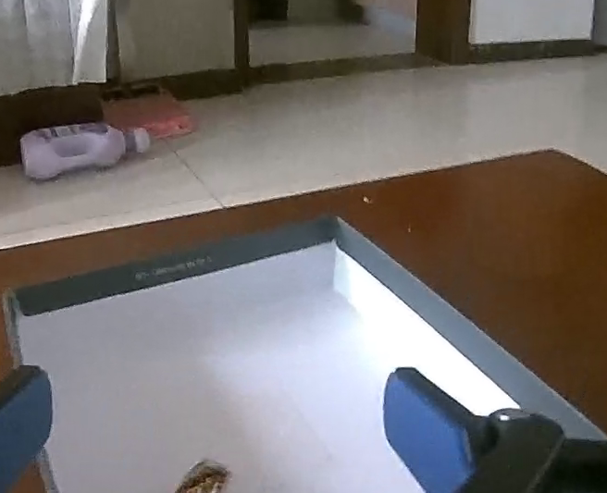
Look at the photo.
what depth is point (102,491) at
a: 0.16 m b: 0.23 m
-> b
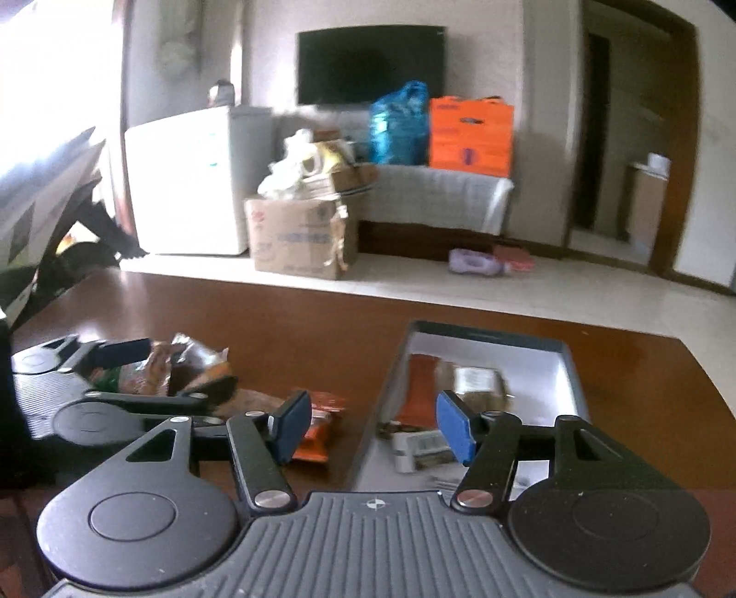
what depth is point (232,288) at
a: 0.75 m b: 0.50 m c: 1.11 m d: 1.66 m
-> b
